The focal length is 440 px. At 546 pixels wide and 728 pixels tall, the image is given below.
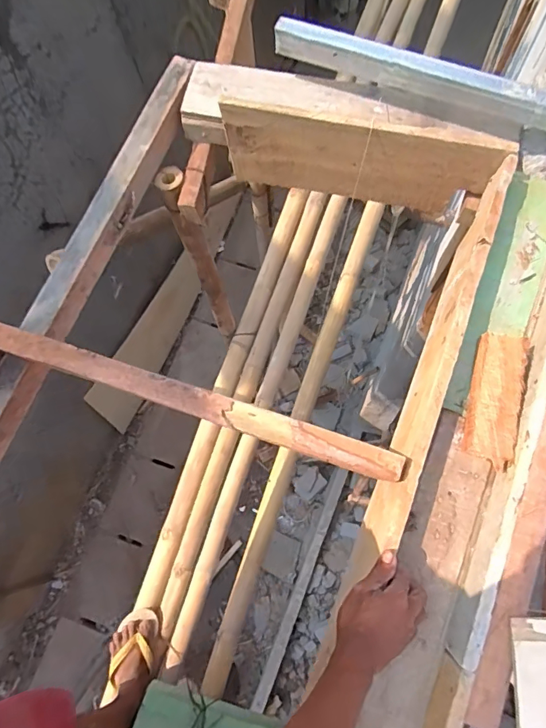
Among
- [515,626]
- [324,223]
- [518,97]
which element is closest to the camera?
[515,626]

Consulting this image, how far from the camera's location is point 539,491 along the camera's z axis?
0.513 metres

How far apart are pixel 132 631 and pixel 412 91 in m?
1.255

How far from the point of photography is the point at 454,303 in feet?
2.002

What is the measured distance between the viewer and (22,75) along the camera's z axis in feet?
6.119

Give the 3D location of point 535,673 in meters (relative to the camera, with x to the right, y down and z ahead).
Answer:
(0.297, 0.350, 0.452)

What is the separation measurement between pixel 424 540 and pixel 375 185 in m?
0.593

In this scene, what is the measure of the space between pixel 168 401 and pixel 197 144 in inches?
19.42

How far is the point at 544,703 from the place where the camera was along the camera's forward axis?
1.469 ft

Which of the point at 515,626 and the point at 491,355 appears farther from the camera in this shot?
the point at 491,355

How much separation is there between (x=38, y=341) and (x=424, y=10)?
1897 millimetres

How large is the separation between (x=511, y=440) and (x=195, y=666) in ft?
3.025

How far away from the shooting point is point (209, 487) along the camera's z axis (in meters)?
1.192

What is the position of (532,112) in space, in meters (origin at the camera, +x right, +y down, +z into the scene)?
(0.388, -0.372, 0.655)

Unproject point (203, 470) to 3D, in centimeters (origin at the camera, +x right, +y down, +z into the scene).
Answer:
(-18.6, 29.1, 119.6)

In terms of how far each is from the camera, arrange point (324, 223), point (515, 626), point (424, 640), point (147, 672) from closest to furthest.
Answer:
point (515, 626) → point (424, 640) → point (147, 672) → point (324, 223)

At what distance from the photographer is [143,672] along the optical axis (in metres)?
0.995

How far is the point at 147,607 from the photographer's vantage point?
1085 millimetres

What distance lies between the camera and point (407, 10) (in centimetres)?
173.0

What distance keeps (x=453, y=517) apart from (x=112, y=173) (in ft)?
2.387

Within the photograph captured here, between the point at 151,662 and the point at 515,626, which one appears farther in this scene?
the point at 151,662

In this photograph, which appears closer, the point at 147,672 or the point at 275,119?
the point at 275,119

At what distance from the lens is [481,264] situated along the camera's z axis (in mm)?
596
